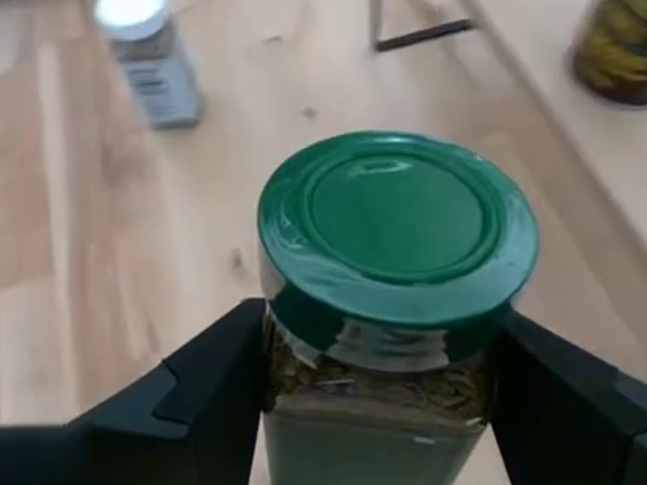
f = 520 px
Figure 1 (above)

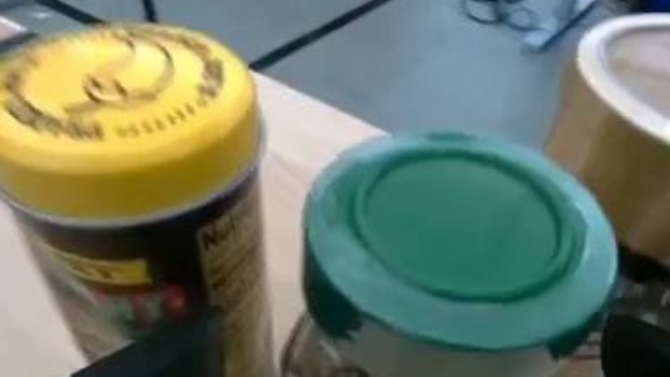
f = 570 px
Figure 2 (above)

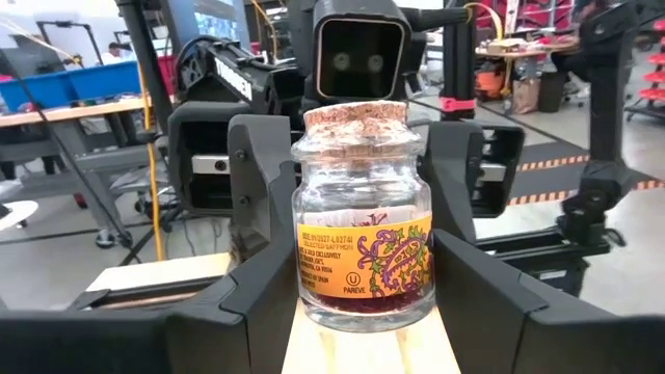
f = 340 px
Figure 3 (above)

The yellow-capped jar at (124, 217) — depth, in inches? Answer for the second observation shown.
about 3.7 in
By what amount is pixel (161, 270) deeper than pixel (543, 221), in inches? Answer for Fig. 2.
about 0.9 in
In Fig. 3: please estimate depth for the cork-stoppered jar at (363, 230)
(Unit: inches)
about 3.2 in
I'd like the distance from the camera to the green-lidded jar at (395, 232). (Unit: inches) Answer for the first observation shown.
about 3.1 in
